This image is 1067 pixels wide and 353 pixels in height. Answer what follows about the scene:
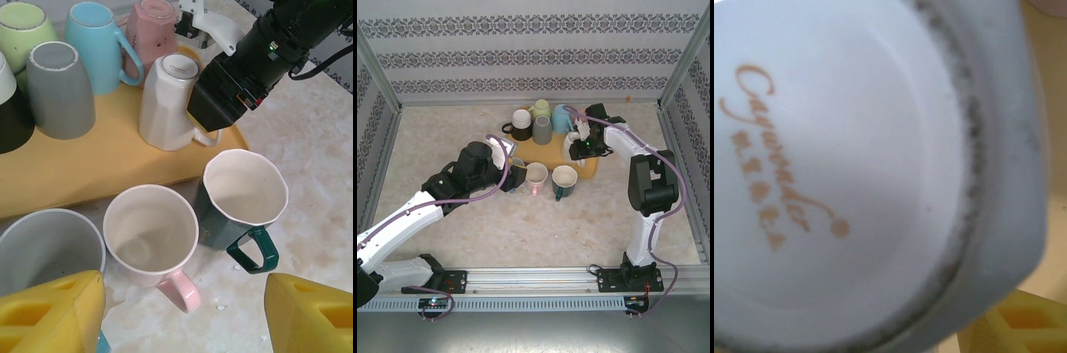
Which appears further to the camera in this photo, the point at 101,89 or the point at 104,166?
the point at 101,89

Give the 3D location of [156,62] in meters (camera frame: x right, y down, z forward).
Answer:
(-0.023, -0.133, 0.349)

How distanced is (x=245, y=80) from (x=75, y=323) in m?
0.279

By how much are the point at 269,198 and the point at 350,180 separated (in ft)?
0.788

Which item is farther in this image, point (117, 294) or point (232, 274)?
point (232, 274)

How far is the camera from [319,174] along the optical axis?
456 mm

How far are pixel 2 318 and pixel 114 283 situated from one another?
268 millimetres

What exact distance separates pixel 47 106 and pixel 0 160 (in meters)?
0.089

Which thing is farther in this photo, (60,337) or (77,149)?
(77,149)

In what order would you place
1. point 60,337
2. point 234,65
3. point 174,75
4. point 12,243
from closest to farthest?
point 60,337, point 12,243, point 234,65, point 174,75

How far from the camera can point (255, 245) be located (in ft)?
1.224

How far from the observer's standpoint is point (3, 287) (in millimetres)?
221

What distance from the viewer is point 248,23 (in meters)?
0.649

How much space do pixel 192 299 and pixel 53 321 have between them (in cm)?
19.8

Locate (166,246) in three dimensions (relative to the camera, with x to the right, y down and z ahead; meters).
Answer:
(-0.010, 0.072, 0.310)

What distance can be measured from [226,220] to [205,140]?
0.184 meters

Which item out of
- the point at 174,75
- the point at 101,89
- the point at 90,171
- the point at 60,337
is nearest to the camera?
the point at 60,337

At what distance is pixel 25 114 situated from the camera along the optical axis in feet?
1.219

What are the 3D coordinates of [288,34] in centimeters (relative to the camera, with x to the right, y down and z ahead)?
(9.9, -12.5, 26.0)

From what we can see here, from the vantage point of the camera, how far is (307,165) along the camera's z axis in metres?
0.460

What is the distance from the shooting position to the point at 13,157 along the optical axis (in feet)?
1.228

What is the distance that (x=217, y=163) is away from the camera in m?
0.298

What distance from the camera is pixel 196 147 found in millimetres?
435
